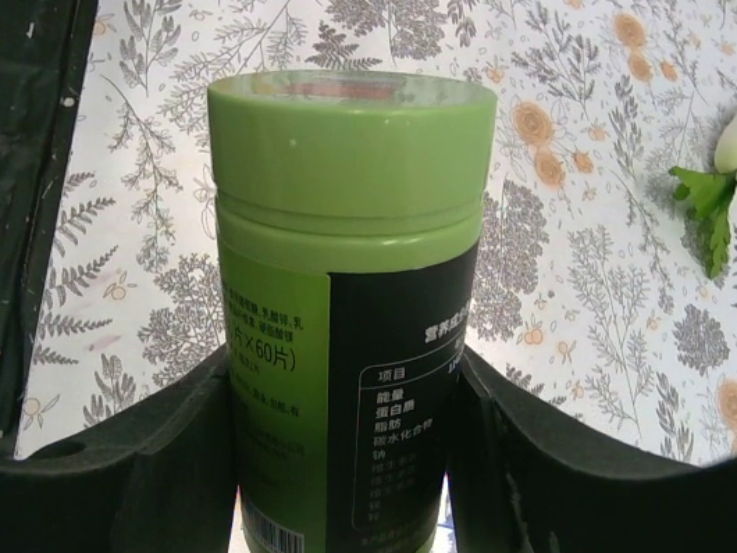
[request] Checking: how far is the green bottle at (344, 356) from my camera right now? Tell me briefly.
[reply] About 0.091 m.
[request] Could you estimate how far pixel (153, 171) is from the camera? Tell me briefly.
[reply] Pixel (153, 171) sits about 0.330 m away.
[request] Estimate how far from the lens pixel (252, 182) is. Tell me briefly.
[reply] Around 0.081 m.
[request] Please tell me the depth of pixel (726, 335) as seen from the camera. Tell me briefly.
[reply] Pixel (726, 335) sits about 0.478 m away.
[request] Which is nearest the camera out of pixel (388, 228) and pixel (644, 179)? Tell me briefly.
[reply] Pixel (388, 228) is closest.
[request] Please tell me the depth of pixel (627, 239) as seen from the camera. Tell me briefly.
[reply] Roughly 0.463 m from the viewpoint.
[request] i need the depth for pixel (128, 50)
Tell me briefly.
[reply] 0.343 m or so.
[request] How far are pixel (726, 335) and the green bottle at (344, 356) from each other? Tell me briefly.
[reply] ~0.500 m
